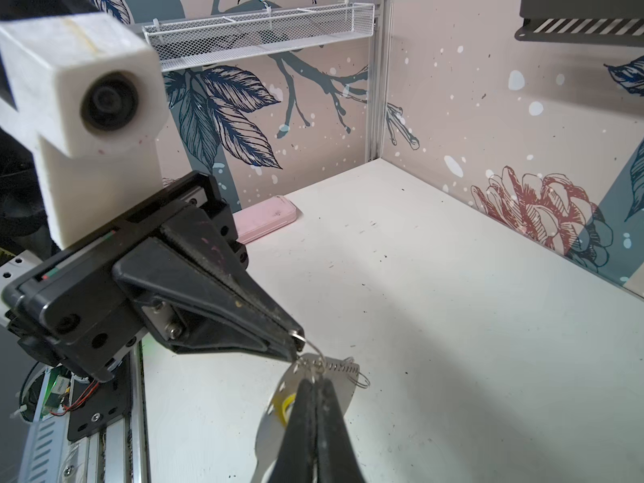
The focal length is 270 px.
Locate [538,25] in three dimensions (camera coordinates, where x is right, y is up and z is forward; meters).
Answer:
(0.277, 0.259, 0.350)

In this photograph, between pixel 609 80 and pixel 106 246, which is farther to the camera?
pixel 609 80

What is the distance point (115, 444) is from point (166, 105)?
0.425 meters

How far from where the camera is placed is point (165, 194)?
0.142m

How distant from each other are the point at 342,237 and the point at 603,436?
1.452 feet

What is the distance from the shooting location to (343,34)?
0.610 m

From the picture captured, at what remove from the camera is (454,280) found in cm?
48.7

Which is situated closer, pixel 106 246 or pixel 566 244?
pixel 106 246

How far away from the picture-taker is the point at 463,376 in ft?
1.216

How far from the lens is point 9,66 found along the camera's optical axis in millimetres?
65

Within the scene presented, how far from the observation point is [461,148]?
64.8cm

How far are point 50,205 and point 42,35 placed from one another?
57 mm

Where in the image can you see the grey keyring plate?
(339,385)

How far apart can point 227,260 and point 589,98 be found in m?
0.606

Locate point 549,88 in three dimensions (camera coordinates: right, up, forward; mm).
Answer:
(393, 249, 475)

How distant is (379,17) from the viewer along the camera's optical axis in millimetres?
672

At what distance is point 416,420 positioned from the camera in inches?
13.31

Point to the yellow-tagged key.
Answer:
(280,407)

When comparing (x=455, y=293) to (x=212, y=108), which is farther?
(x=212, y=108)
